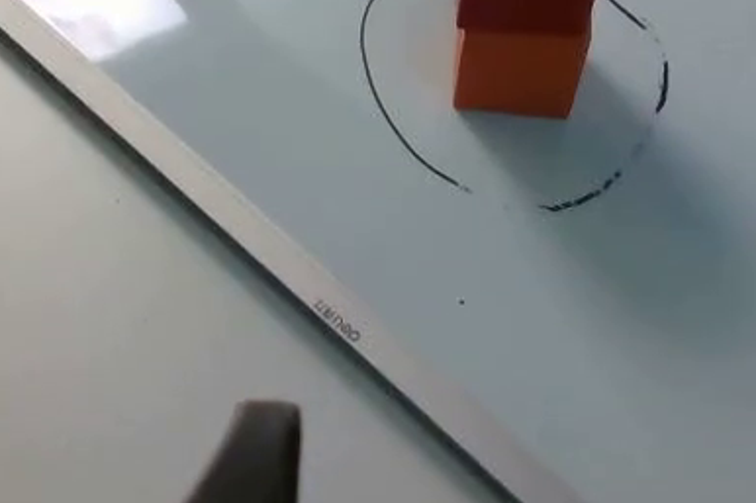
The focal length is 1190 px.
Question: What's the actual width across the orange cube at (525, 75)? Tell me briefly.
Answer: The orange cube at (525, 75) has a width of 4.9cm.

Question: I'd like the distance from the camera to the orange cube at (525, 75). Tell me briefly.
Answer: The camera sees the orange cube at (525, 75) at a depth of 47.9cm.

